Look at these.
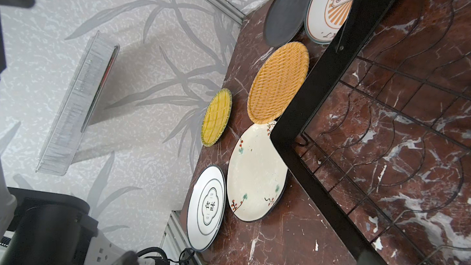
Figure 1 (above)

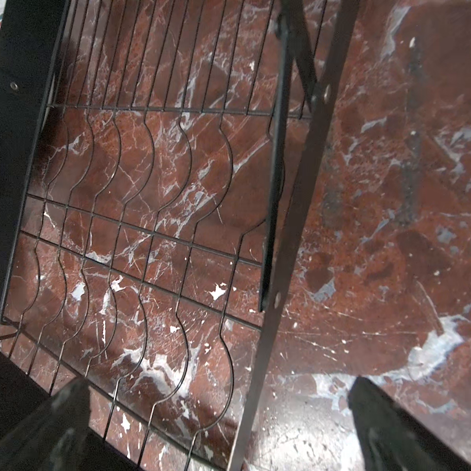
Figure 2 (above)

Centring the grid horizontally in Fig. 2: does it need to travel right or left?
right
